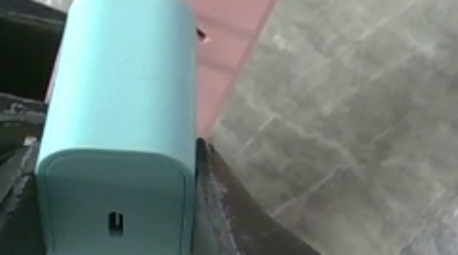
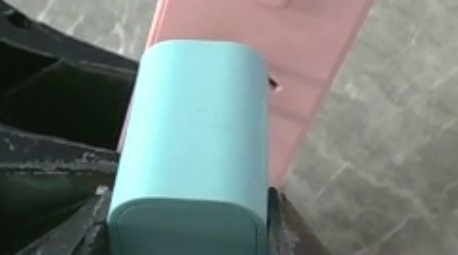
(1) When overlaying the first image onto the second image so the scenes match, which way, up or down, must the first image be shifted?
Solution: down
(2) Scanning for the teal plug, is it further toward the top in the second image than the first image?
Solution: no
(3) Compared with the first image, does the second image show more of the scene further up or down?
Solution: up
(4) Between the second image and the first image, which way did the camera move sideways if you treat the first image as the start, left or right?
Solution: left
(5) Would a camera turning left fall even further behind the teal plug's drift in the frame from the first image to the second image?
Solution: yes
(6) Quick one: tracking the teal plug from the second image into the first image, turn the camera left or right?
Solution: left
